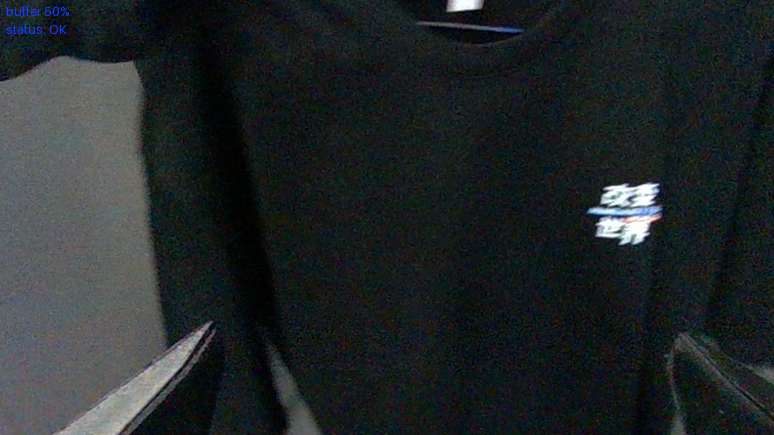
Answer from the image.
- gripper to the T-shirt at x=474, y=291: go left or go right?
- Pretty sure it's right.
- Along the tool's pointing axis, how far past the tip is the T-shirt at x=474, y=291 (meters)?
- Roughly 0.227 m ahead of the tips.
